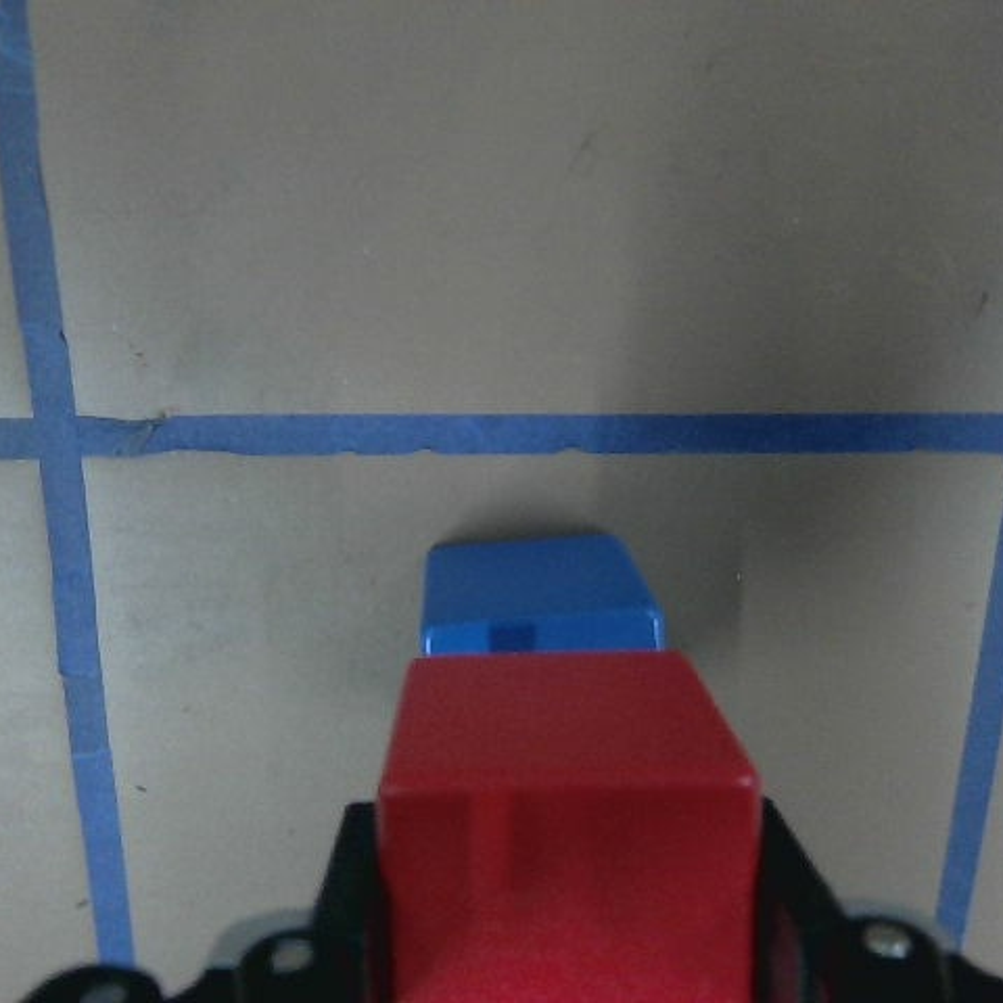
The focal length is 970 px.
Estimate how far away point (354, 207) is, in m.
0.22
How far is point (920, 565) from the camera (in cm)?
24.6
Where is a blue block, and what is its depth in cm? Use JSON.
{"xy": [540, 598], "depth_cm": 20.3}
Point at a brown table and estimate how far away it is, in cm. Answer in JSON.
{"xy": [437, 212], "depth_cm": 21.7}
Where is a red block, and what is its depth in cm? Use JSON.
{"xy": [569, 795], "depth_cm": 12.9}
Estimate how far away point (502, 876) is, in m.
0.13
